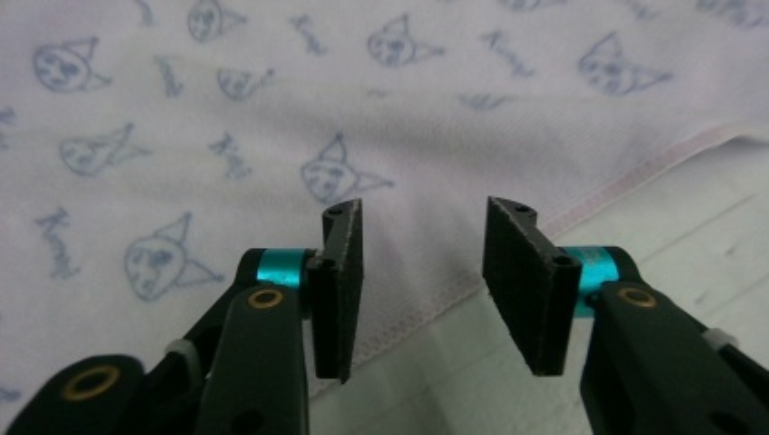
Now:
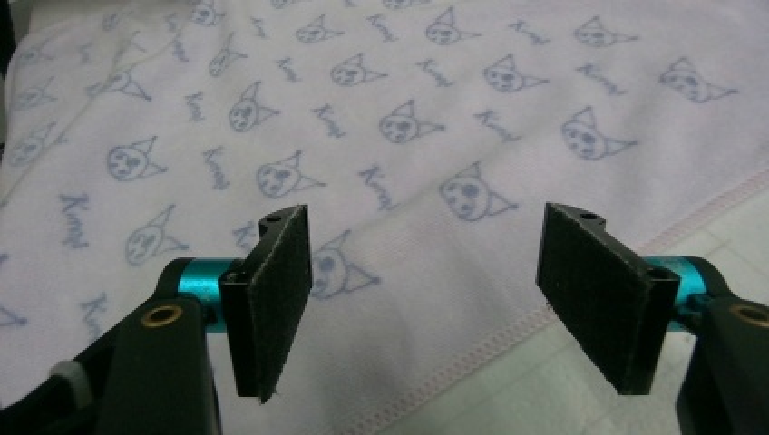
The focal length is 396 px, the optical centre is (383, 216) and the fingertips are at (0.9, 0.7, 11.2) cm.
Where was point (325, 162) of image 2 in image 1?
[302, 84]
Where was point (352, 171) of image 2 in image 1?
[335, 97]
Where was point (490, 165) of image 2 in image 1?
[496, 99]
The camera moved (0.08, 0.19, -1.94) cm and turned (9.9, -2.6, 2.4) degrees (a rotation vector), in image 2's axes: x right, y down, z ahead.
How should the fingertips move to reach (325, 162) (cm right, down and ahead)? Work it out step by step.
Match in image 1: (302, 84)
Lens distortion: small
Without the rotation = (302, 84) rotated by (-9.9, 2.6, -2.4) degrees = (320, 160)
Parallax in x = 320 - 325 = -5 px, too small to triangulate
Estimated depth ≈ 17.2 cm
Right of the camera = (x - centre x) * depth / focal length = (325 - 383) * 17.2 / 396 = -2.5 cm
Down from the camera = (y - centre y) * depth / focal length = (162 - 216) * 17.2 / 396 = -2.3 cm
From the fingertips = (right, down, depth) - fingertips = (-2.5, -2.3, 17.2) - (0.9, 0.7, 11.2) = (-3.4, -3.0, 6.0) cm
Would closing now pinch that exact spot? no
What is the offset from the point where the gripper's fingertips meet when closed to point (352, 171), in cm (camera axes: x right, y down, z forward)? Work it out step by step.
Match in image 1: (335, 97)
Lens distortion: small
Without the rotation = (335, 97) rotated by (-9.9, 2.6, -2.4) degrees = (351, 171)
Parallax in x = 351 - 352 = -1 px, too small to triangulate
Estimated depth ≈ 16.7 cm
Right of the camera = (x - centre x) * depth / focal length = (352 - 383) * 16.7 / 396 = -1.3 cm
Down from the camera = (y - centre y) * depth / focal length = (171 - 216) * 16.7 / 396 = -1.9 cm
From the fingertips = (right, down, depth) - fingertips = (-1.3, -1.9, 16.7) - (0.9, 0.7, 11.2) = (-2.2, -2.6, 5.5) cm
Would closing now pinch that exact spot? no
